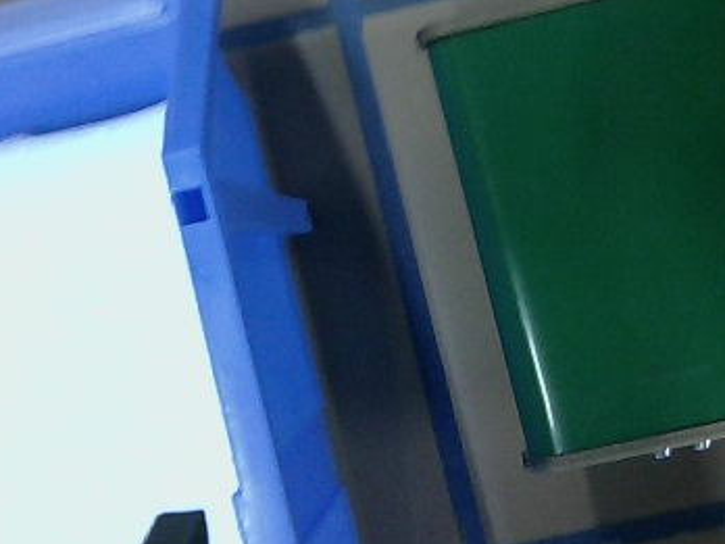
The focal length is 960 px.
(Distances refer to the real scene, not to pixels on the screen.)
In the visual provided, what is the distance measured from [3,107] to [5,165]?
0.087 ft

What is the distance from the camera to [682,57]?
30.7 cm

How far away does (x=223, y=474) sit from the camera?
0.374 metres

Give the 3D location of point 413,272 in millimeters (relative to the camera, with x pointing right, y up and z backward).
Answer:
(21, 0, -395)

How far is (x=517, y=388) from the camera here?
1.066ft

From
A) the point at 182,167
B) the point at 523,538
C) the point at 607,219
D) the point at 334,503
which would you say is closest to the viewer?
the point at 182,167

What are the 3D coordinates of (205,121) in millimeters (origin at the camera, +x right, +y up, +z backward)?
(-45, 43, -279)

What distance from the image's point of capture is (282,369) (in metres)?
0.311

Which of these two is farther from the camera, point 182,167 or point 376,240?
point 376,240

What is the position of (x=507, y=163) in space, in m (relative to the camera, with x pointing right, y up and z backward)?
(0.048, 0.036, -0.317)

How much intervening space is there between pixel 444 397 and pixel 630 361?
100 millimetres

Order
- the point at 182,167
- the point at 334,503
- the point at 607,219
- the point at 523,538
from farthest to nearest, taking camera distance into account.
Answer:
1. the point at 523,538
2. the point at 334,503
3. the point at 607,219
4. the point at 182,167

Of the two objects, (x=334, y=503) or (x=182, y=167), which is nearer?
(x=182, y=167)

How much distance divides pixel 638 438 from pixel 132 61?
221 mm

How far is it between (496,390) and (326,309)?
0.252ft

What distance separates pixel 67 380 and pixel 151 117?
0.105 meters

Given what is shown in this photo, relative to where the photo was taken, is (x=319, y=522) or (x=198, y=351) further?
(x=198, y=351)

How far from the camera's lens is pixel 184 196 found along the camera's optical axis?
26.7cm

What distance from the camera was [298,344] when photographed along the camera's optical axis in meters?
0.359

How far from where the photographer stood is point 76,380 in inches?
15.02

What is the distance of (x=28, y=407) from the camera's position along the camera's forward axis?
384 millimetres

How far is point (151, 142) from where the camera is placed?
14.74 inches

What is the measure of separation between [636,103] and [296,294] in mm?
162
